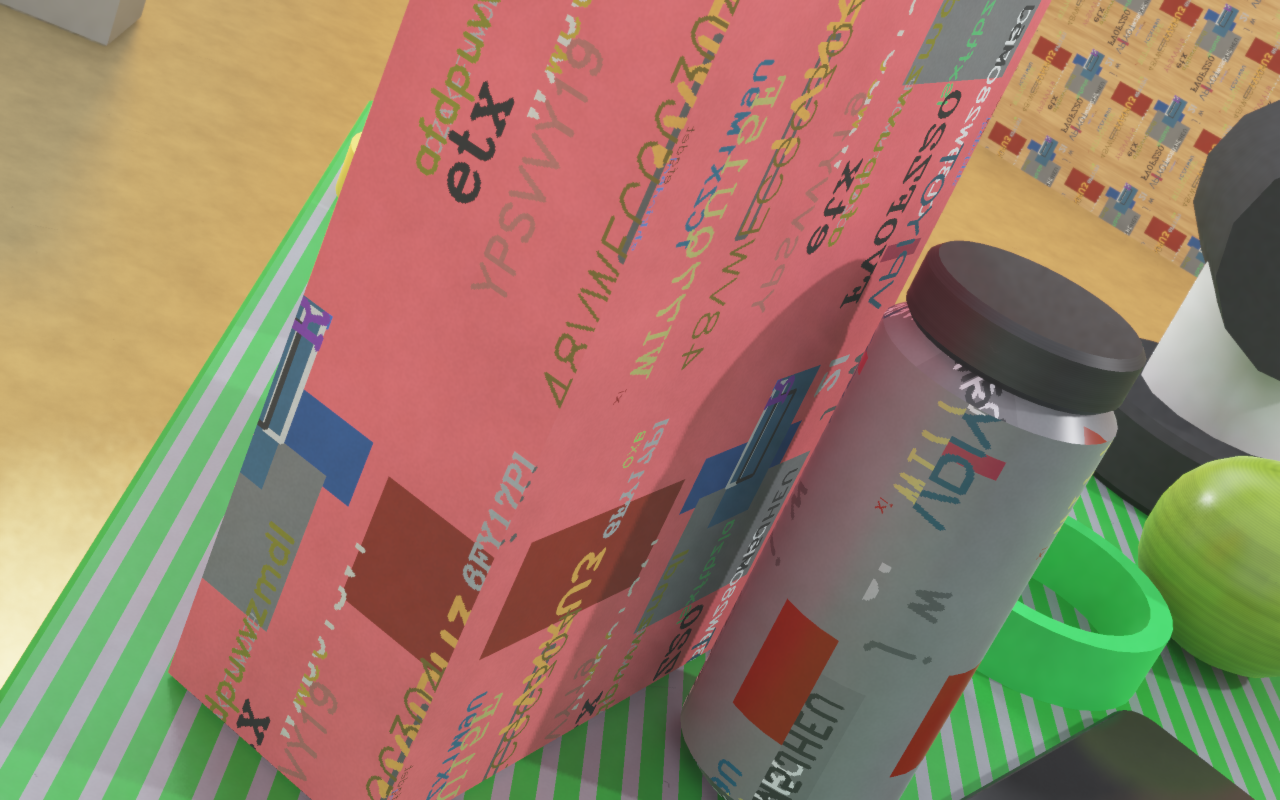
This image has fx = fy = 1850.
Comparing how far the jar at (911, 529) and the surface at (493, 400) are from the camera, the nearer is the surface at (493, 400).
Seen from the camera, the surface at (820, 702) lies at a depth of 441 mm.
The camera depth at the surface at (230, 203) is 2212 mm.
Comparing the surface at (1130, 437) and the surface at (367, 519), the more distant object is the surface at (1130, 437).
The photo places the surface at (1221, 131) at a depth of 3647 mm.
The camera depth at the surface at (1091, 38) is 3777 mm.
